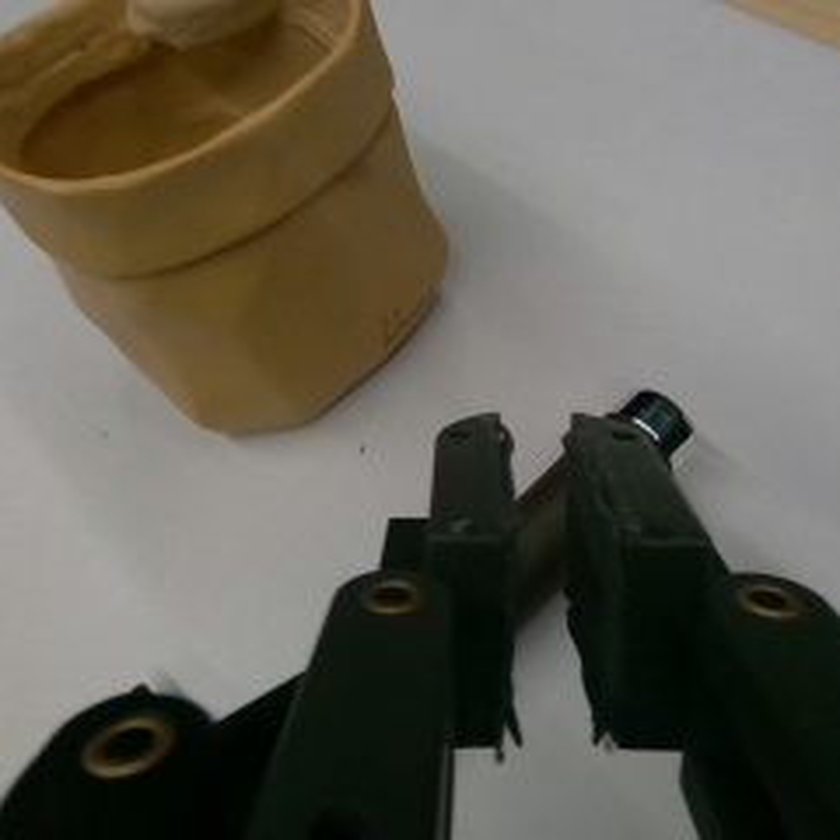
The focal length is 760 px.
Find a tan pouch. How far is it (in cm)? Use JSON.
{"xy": [197, 166], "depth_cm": 11.9}
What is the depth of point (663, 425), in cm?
15.1
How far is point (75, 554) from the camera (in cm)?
16.8
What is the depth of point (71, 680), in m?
0.15
